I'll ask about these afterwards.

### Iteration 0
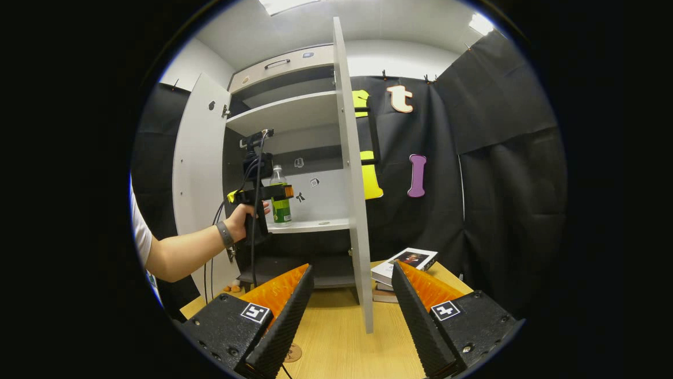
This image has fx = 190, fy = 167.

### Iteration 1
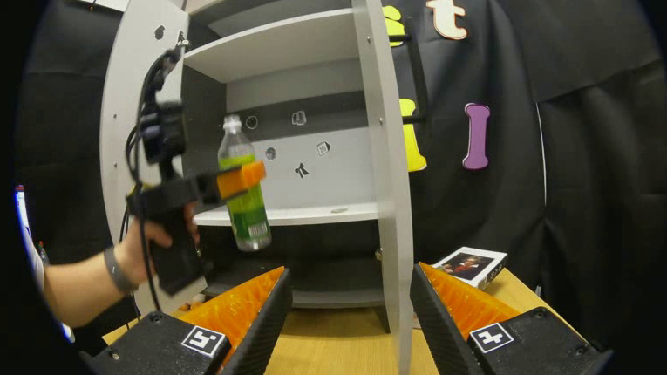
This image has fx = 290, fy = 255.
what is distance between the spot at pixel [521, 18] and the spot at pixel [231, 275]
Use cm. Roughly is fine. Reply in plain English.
Looks like 181 cm.

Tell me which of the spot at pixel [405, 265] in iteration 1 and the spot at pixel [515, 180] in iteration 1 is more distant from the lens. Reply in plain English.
The spot at pixel [515, 180] in iteration 1 is further.

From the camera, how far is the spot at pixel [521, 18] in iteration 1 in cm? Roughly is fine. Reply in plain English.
It's roughly 94 cm from the lens.

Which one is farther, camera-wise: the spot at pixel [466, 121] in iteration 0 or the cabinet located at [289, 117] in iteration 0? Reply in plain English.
My answer is the spot at pixel [466, 121] in iteration 0.

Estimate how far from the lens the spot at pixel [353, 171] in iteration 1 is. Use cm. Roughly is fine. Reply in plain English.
About 70 cm.

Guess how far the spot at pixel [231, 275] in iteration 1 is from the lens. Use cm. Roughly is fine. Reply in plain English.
67 cm.

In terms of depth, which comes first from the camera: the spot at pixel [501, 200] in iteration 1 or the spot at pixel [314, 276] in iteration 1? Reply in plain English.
The spot at pixel [314, 276] in iteration 1, it seems.

